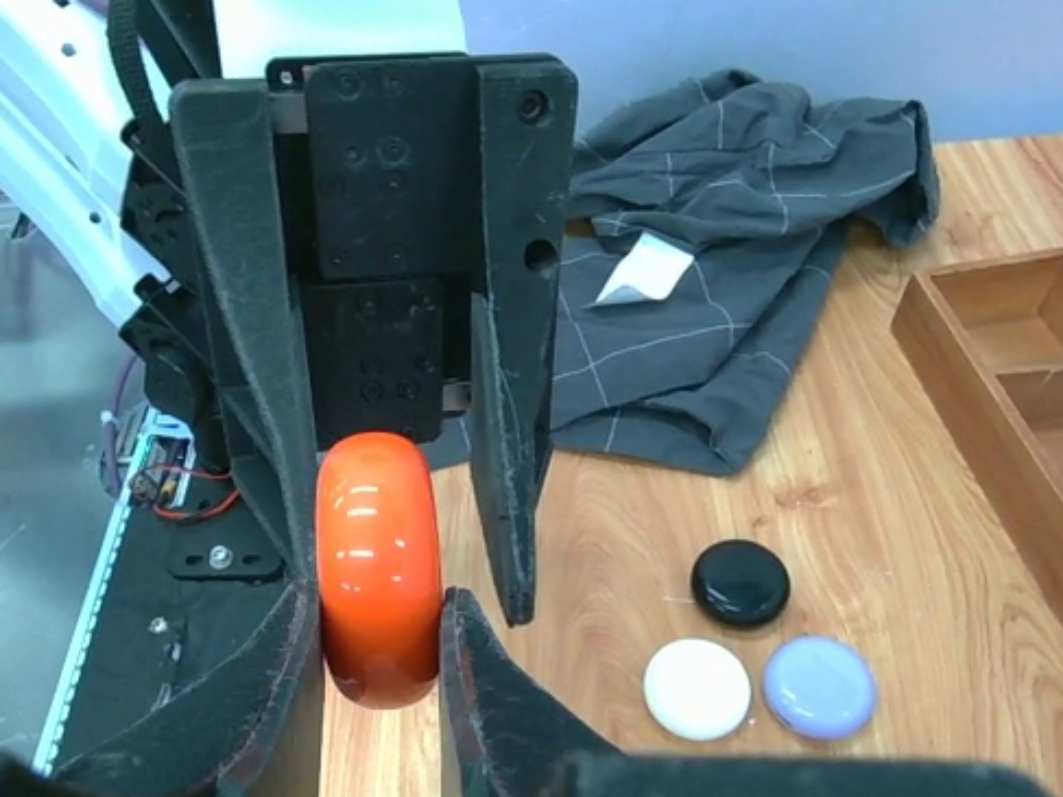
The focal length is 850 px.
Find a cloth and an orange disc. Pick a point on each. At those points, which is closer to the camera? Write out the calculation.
Cloth: pixel (751, 175), depth ≈ 55.2 cm
Orange disc: pixel (374, 512), depth ≈ 13.2 cm
Comparison: 13.2 < 55.2
Closer: orange disc
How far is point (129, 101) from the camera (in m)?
0.310
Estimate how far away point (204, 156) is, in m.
0.179
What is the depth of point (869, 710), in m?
0.387
